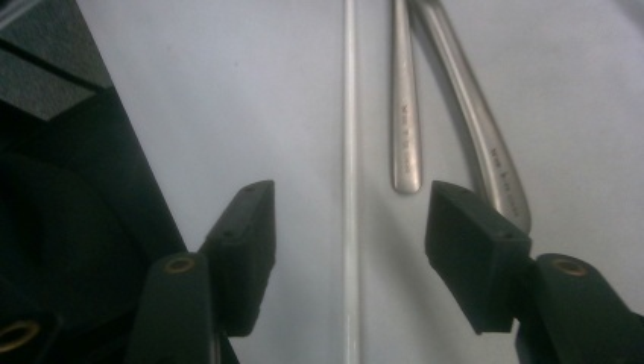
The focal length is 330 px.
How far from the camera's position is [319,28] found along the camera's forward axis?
0.158 meters

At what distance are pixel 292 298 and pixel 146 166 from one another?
0.324 ft

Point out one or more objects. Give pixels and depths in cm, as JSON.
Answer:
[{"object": "thin white plastic chopstick", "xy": [350, 114], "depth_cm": 15.2}, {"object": "steel fork", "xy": [403, 99], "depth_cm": 14.7}]

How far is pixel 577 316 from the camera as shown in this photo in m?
0.055

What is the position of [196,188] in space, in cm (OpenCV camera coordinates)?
(-6.1, 0.3, 16.0)

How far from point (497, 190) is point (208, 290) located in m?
0.123

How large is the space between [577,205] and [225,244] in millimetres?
143

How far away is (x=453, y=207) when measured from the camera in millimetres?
84

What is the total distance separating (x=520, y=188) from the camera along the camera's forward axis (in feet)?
0.451

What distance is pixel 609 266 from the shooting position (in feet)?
0.434

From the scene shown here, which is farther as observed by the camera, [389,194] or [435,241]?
[389,194]

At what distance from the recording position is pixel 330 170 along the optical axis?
15.2cm

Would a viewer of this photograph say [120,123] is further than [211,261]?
Yes

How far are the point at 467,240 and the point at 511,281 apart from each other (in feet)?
0.041

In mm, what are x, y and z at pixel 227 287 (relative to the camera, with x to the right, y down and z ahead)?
(-20, 22, 70)

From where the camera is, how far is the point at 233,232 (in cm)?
7.2

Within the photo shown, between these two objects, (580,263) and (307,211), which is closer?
(580,263)

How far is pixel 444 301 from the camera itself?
140mm
